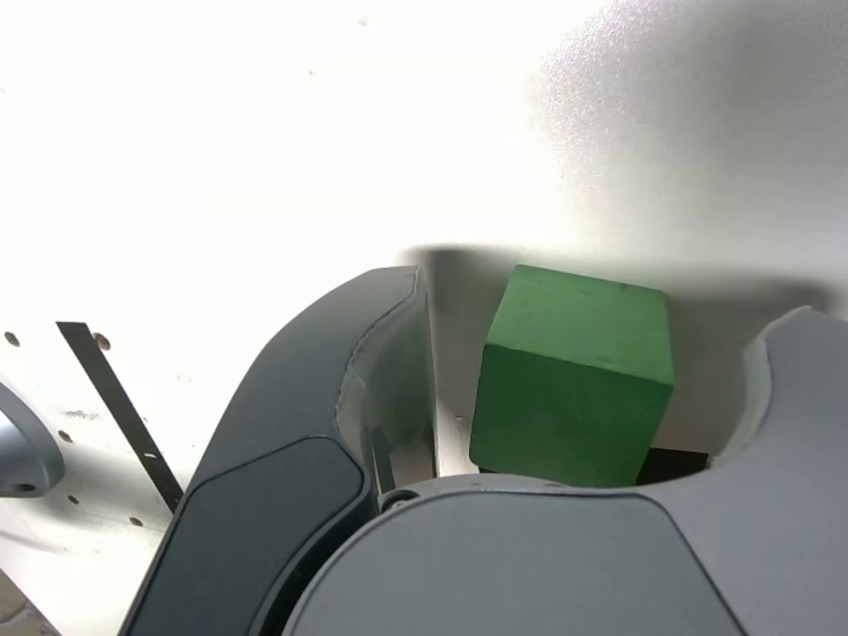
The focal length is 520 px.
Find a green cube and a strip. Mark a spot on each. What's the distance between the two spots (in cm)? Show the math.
Green cube: at (575, 384), depth ≈ 11.3 cm
Strip: at (77, 337), depth ≈ 23.5 cm
Gap across the image ≈ 19.1 cm
Depth gap = 23.5 − 11.3 = 12.2 cm
Straight-line distance = √(gap across the image² + depth gap²) = √(19.1² + 12.2²) = 22.7 cm
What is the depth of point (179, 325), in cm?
20.7
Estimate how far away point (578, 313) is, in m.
0.125
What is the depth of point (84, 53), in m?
0.156
